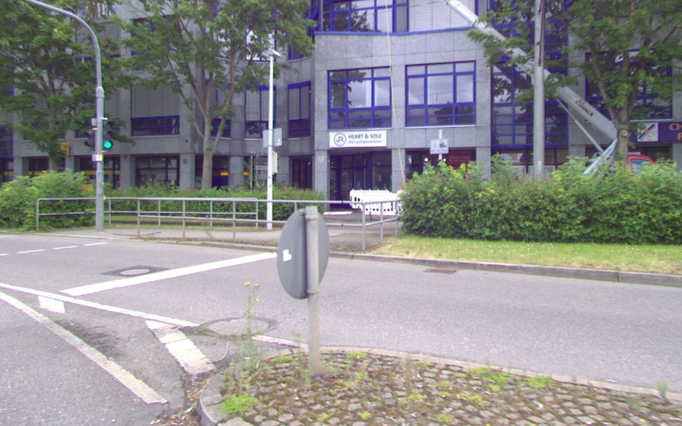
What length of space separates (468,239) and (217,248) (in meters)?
5.48

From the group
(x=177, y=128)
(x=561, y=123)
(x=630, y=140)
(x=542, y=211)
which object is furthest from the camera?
(x=177, y=128)

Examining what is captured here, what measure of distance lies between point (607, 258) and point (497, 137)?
1541 cm

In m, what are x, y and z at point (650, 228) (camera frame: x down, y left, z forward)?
(0.32, -6.51, 10.77)

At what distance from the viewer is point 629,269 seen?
7.08 metres

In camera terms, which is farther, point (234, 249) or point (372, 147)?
point (372, 147)

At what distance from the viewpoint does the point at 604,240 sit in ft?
36.9

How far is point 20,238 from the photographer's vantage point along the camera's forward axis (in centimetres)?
1352

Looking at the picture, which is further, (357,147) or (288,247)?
(357,147)

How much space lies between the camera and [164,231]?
1495 centimetres

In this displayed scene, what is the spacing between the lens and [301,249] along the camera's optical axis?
10117mm

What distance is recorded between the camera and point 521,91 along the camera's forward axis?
21951 millimetres

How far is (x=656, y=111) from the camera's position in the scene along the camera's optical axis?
65.3 feet

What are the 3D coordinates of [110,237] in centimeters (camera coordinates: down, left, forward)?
(57, 584, 1331)

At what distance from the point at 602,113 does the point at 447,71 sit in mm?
6642

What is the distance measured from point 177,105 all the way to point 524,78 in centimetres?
1746

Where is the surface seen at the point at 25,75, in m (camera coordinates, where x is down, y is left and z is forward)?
(-6.69, 15.70, 25.61)

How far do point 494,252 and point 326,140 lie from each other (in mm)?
15998

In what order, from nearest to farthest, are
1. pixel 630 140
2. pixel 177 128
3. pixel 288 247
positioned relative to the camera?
1. pixel 288 247
2. pixel 630 140
3. pixel 177 128

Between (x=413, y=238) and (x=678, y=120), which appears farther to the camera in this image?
(x=678, y=120)

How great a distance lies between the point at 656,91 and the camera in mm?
19845

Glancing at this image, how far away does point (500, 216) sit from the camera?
11714mm

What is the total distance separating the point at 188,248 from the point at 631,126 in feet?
48.2
